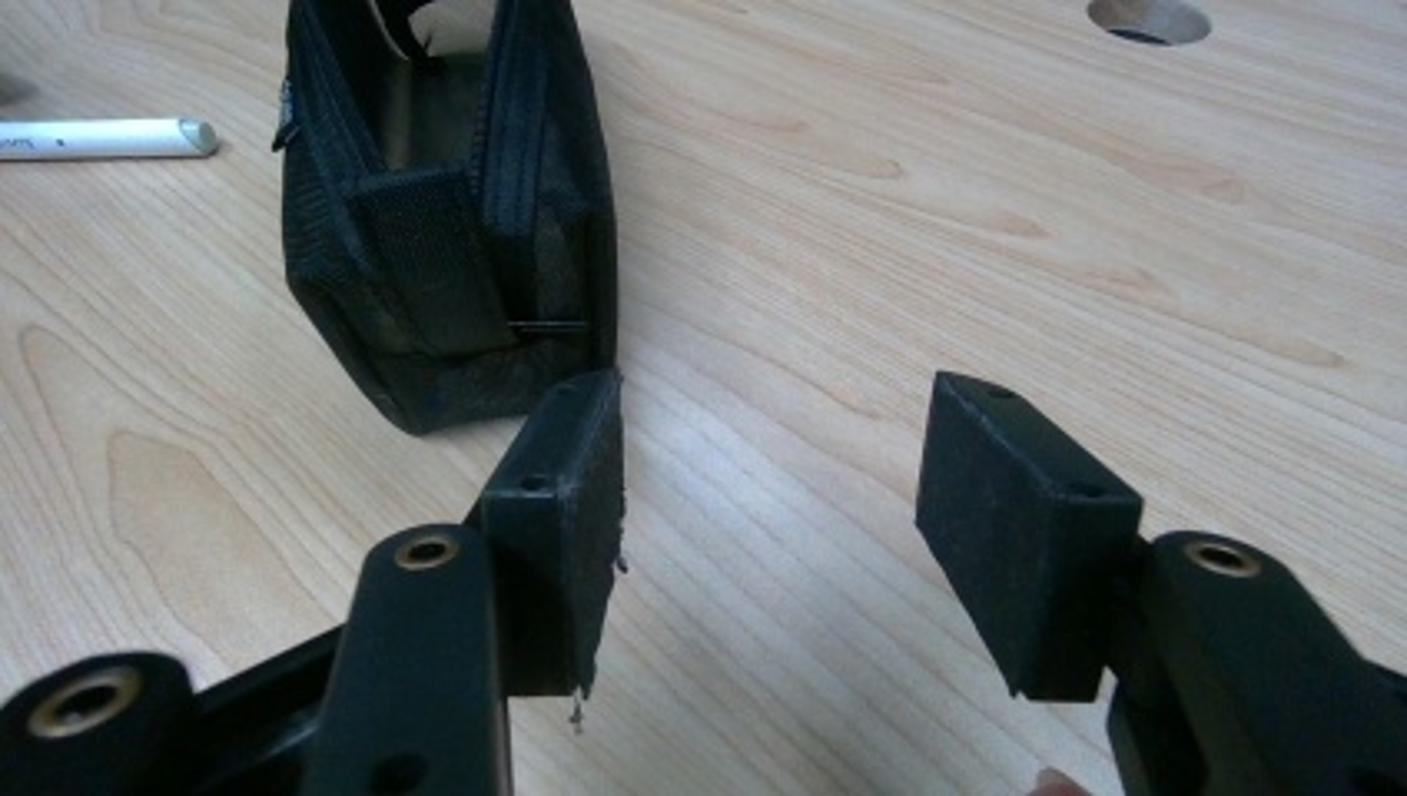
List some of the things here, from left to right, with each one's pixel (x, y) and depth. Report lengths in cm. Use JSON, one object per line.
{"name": "white marker pen", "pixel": [41, 137], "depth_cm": 25.2}
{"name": "black fabric pouch", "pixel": [449, 220], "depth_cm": 11.5}

